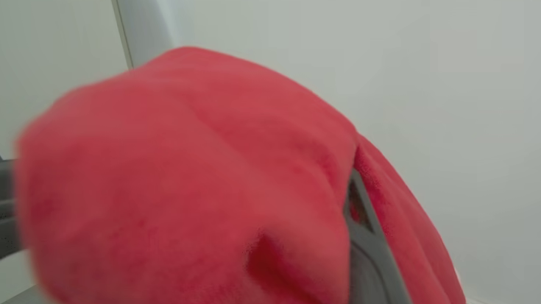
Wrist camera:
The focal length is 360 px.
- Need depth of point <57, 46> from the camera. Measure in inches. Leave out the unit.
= 27.7
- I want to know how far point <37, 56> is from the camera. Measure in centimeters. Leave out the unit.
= 68.6
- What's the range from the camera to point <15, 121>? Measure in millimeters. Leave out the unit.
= 693
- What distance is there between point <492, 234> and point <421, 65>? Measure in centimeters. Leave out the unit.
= 30.0
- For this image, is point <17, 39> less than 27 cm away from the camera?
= No.
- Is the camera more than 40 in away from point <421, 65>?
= No.
